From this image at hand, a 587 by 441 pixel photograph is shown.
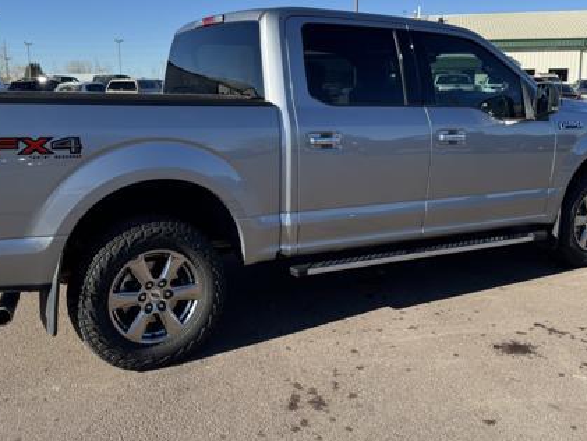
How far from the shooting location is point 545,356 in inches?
153

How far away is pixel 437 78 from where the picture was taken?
4.56m

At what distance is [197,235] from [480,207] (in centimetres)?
230

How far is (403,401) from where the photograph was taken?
131 inches

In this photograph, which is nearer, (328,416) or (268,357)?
(328,416)

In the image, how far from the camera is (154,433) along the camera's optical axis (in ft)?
9.85

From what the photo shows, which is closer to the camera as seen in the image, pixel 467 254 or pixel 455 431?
pixel 455 431

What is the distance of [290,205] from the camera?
3.88 meters

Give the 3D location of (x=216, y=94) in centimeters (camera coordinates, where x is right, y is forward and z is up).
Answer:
(-53, 426, 87)

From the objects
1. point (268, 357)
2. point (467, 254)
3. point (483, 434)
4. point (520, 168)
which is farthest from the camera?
point (467, 254)

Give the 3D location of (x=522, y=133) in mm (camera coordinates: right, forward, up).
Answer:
(1763, 4893, 676)

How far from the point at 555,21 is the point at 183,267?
59.8 meters

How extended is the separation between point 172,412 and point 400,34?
2959 mm

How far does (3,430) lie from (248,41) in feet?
8.71

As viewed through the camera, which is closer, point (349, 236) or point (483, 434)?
point (483, 434)

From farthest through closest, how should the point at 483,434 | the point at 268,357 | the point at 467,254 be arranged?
the point at 467,254 → the point at 268,357 → the point at 483,434

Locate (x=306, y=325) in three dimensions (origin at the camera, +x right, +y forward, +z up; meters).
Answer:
(0.08, 4.28, -0.71)

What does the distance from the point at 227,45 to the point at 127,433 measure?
101 inches

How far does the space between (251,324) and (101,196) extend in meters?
1.53

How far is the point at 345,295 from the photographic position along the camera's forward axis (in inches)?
192

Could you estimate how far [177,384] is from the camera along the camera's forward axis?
3473mm

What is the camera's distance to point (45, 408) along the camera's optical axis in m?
3.20

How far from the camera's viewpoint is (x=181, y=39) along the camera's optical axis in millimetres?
4950
